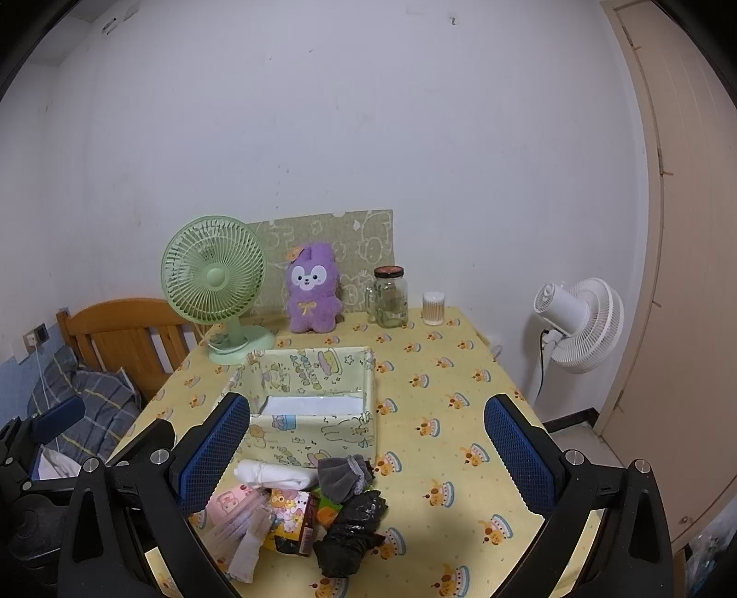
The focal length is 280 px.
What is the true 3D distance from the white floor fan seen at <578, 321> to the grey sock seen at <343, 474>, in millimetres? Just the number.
722
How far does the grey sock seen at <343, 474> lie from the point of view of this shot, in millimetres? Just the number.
262
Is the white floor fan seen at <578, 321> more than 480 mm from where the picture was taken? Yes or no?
Yes.
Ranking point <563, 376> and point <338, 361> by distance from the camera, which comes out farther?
point <563, 376>
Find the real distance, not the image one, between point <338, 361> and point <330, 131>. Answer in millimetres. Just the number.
575
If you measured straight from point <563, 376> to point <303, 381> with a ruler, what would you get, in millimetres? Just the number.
1066
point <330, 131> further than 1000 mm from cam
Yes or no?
No.
